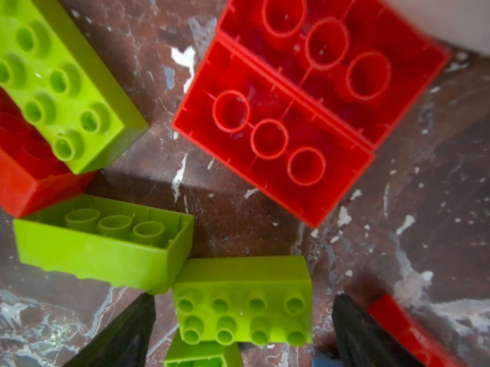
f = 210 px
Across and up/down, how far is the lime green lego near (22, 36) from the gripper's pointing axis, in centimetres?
It's 8 centimetres to the left and 10 centimetres up.
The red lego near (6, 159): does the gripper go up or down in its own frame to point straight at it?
In the gripper's frame, pointing straight at the red lego near (6, 159) requires the gripper to move up.
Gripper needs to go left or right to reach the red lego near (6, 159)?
Left.
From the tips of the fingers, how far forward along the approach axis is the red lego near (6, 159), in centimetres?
About 1 centimetre.
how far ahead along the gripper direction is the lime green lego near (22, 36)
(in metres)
About 0.03 metres.
